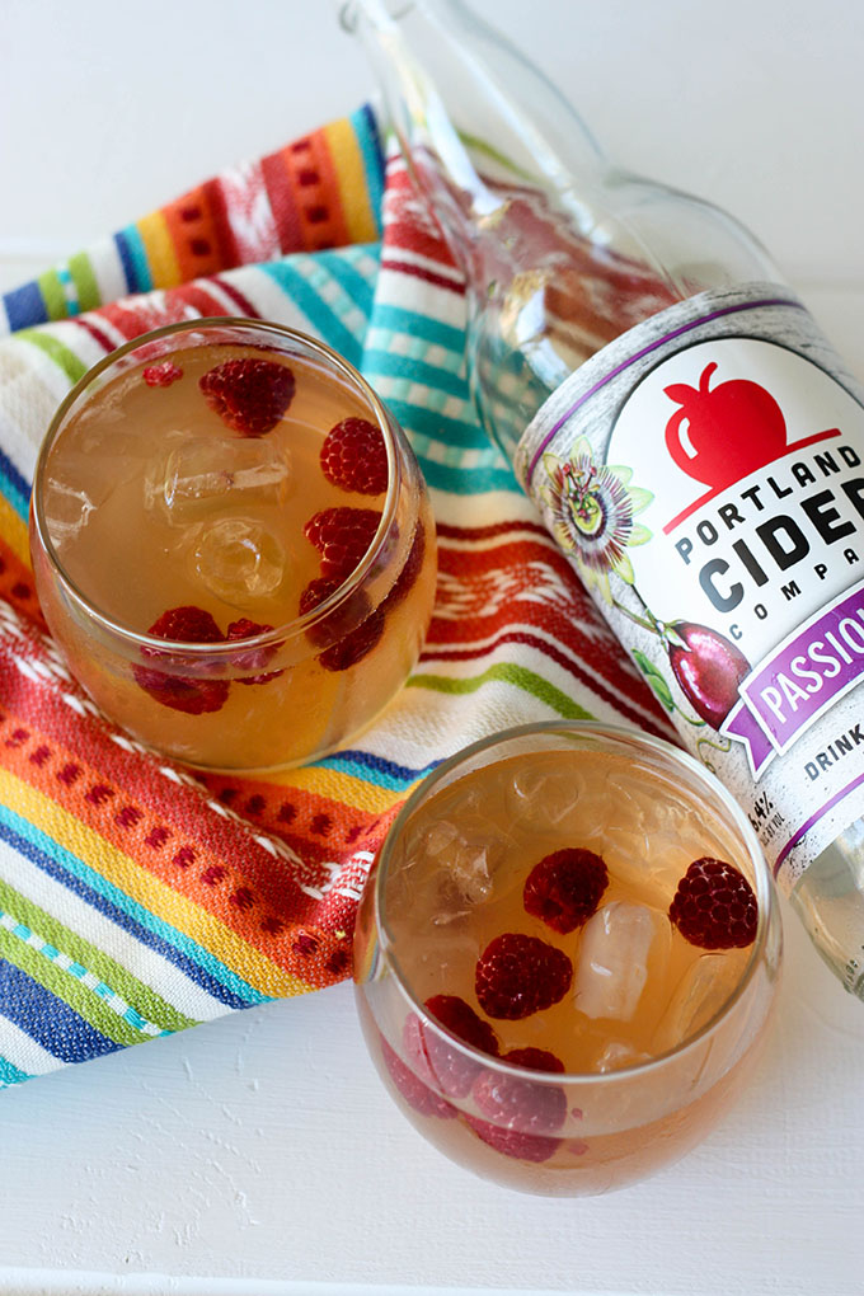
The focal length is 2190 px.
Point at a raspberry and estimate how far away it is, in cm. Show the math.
Location: (521, 1107)
Edges: (517, 1158), (525, 1048)
Apparent size = sqrt((525 - 517)**2 + (1158 - 1048)**2) = 110 px
Physical size ~ 2.2 cm
Distance from the camera = focal length * physical size / apparent size = 2190 * 2.2 / 110 = 43.8 cm
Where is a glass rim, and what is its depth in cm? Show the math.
Location: (610, 735)
Edges: (389, 832), (761, 953)
Apparent size = sqrt((761 - 389)**2 + (953 - 832)**2) = 391 px
Physical size ~ 8.1 cm
Distance from the camera = focal length * physical size / apparent size = 2190 * 8.1 / 391 = 45.4 cm
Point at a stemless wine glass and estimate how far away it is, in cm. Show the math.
Location: (566, 956)
Edges: (541, 1192), (592, 726)
Apparent size = sqrt((592 - 541)**2 + (1192 - 726)**2) = 469 px
Physical size ~ 9.8 cm
Distance from the camera = focal length * physical size / apparent size = 2190 * 9.8 / 469 = 45.8 cm
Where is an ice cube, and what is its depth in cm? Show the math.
Location: (216, 475)
Edges: (144, 488), (289, 464)
Apparent size = sqrt((289 - 144)**2 + (488 - 464)**2) = 147 px
Physical size ~ 3.4 cm
Distance from the camera = focal length * physical size / apparent size = 2190 * 3.4 / 147 = 50.7 cm
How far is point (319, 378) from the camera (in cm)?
50.9
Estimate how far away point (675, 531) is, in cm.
48.3
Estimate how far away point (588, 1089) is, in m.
0.43
